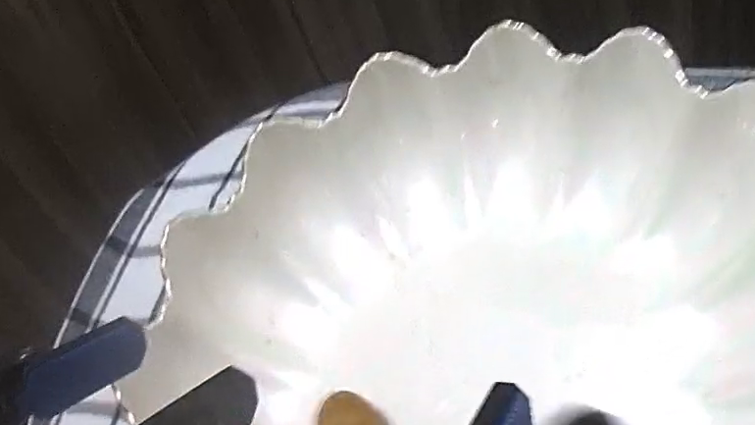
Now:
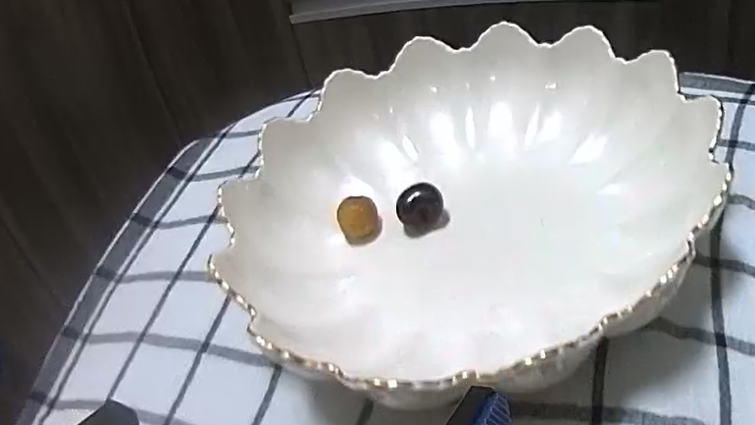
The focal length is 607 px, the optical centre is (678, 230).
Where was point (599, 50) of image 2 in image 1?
[660, 73]
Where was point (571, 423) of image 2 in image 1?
out of view
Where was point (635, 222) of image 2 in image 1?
[726, 387]
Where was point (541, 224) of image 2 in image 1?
[577, 377]
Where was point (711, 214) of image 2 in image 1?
out of view
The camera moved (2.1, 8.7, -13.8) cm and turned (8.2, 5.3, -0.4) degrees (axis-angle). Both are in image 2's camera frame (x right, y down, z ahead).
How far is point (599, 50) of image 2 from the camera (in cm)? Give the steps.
In image 1: (660, 73)
Lens distortion: small
Without the rotation = (660, 73) rotated by (-8.2, -5.3, 0.4) degrees = (605, 162)
Shift in y = 162 - 50 = 112 px
Pixels from centre = 162 - 230 = -68 px
Depth = (focal length * move down - pixels from centre * move ahead) / shift = (607 * 8.7 - (-68) * (-13.8)) / 112 = (5280.9 - 938.4) / 112 = 4342.5 / 112 = 38.8 cm
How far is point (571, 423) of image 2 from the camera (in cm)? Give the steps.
In image 1: out of view, so can't triangulate
Estimated depth ~ 25.7 cm
